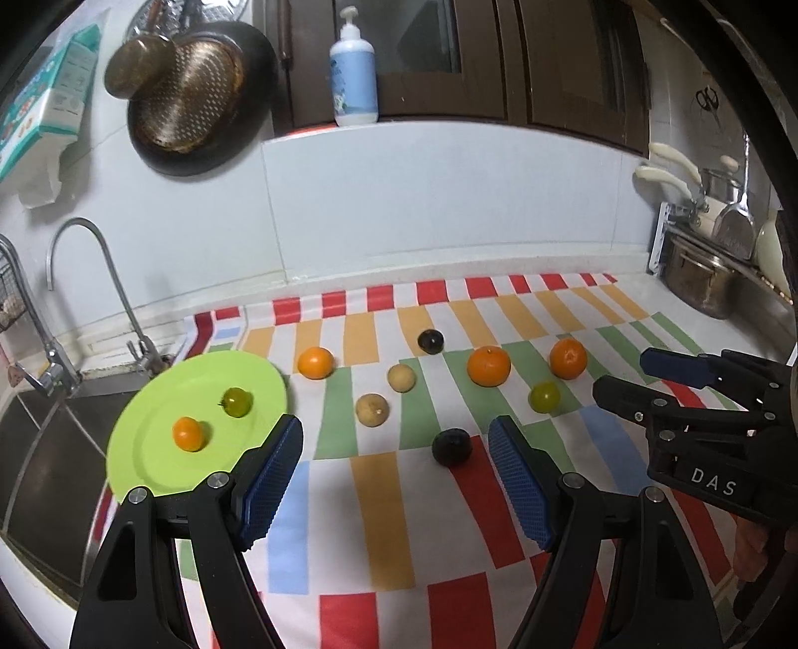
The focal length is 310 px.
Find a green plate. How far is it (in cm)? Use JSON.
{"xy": [145, 456], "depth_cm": 21.4}
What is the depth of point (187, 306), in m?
0.396
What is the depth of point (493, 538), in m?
0.165
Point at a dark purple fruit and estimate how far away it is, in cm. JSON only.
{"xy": [453, 447], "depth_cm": 21.0}
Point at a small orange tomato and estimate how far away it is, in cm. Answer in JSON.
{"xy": [187, 431], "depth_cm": 21.7}
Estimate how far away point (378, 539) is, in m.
0.173
